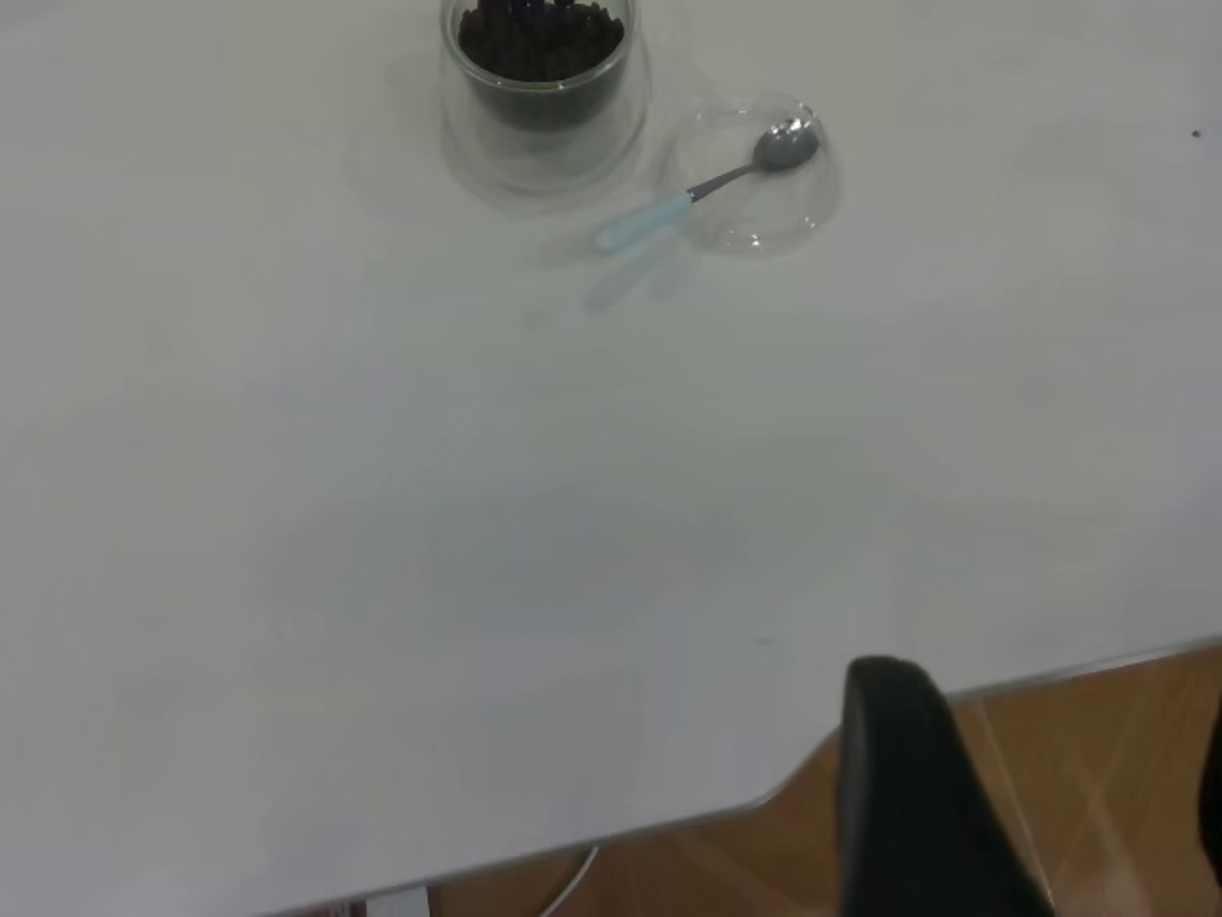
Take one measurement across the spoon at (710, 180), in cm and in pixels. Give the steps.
Physical size ≈ 11.8 cm
Endpoints: (597, 234), (815, 132)
Apparent size = √((815 - 597)² + (234 - 132)²) = 241 px
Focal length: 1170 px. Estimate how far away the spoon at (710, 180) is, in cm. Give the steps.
Distance from the camera = focal length × physical size / apparent size = 1170 × 11.8 / 241 = 57.3 cm
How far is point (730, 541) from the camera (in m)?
0.500
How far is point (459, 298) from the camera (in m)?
0.550
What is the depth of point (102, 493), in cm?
50.9
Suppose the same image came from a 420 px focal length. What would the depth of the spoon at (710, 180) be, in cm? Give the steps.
Distance from the camera = focal length × physical size / apparent size = 420 × 11.8 / 241 = 20.6 cm
